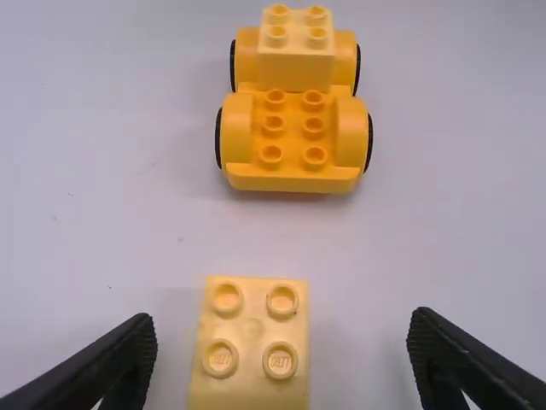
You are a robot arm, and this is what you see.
**Question:** Of the two, the point at <218, 128> and the yellow block located at <250, 349>, which one is farther back?
**Answer:** The point at <218, 128>.

